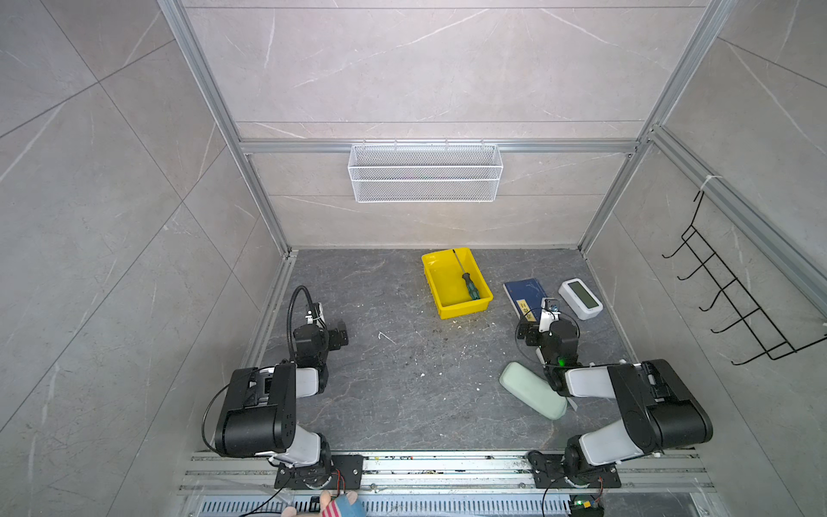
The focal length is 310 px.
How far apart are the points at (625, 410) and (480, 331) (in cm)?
53.1
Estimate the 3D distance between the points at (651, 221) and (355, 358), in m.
0.973
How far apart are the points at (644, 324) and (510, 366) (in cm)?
45.9
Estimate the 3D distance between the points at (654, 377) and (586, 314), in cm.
49.9
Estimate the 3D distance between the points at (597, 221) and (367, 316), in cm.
90.6
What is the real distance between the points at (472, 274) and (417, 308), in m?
0.225
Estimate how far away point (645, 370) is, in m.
0.525
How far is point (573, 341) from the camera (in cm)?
70.8
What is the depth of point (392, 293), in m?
1.097
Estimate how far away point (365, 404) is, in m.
0.856
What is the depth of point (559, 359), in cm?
73.0
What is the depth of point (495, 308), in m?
1.055
